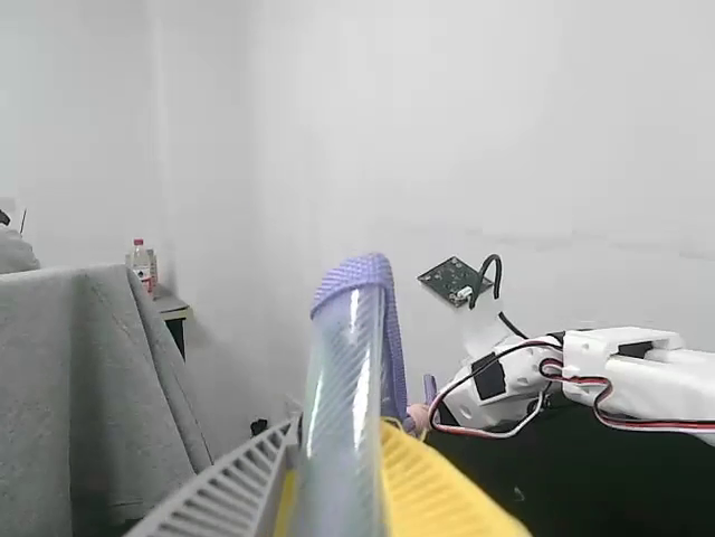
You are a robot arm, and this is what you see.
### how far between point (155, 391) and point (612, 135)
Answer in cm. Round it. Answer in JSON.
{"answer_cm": 78}

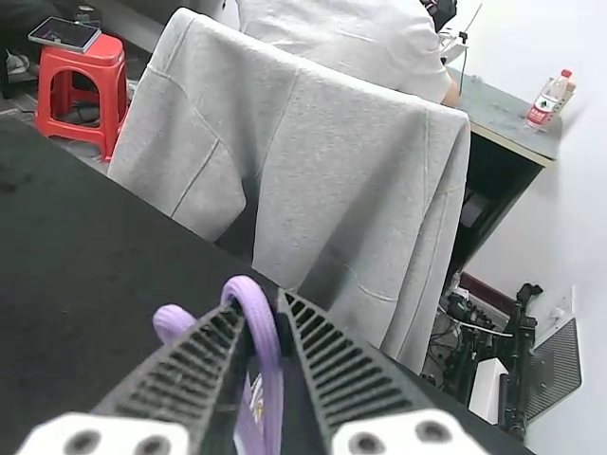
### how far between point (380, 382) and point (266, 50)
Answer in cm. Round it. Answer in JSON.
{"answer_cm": 56}

